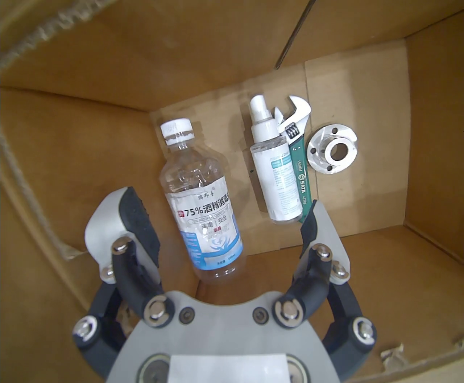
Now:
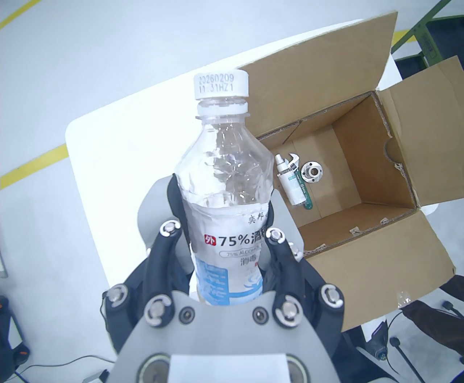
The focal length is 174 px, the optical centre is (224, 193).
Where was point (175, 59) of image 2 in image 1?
out of view
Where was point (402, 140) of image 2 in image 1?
out of view
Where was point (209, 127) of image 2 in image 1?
moved
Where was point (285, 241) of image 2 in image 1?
moved
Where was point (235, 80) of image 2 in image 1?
moved
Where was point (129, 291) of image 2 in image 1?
on the gripper
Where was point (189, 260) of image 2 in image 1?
moved
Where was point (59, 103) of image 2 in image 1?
out of view
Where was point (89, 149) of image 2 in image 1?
out of view
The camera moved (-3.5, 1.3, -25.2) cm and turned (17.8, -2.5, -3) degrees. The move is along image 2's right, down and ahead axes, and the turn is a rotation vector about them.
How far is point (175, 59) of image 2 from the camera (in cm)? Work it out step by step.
Match in image 1: out of view, so can't triangulate
Estimated depth ≈ 116.6 cm
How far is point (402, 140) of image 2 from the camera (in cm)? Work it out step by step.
Match in image 1: out of view, so can't triangulate
Estimated depth ≈ 28.8 cm
